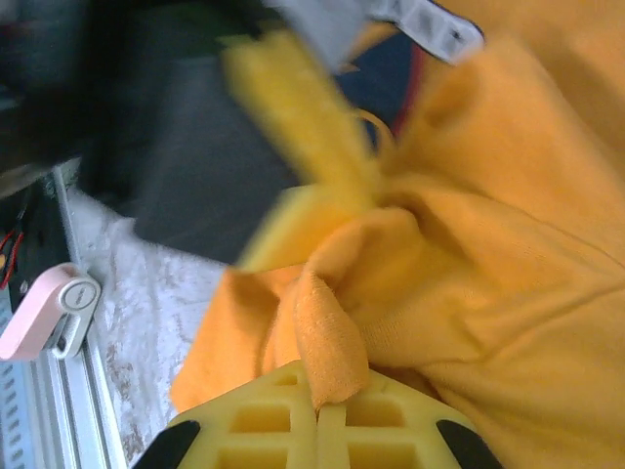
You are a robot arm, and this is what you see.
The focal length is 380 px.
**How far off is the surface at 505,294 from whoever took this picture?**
Approx. 0.108 m.

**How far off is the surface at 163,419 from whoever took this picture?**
Approx. 0.217 m.

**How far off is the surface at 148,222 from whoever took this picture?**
Approx. 0.102 m.

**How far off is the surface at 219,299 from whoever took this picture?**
Approx. 0.184 m.

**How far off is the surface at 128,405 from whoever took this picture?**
Approx. 0.233 m.

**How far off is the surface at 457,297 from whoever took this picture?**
Approx. 0.111 m.

